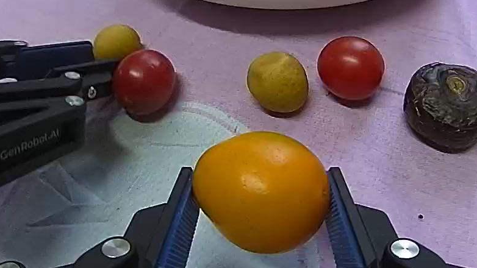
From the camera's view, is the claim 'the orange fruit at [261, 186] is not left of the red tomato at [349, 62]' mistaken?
Yes.
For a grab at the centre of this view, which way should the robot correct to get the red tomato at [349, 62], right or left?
Right.
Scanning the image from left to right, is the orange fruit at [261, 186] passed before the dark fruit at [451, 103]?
Yes.
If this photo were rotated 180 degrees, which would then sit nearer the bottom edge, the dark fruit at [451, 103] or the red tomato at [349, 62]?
The red tomato.
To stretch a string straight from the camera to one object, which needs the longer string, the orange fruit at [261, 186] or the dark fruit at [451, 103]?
The dark fruit.
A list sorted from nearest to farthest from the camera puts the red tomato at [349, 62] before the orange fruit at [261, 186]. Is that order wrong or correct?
Wrong.
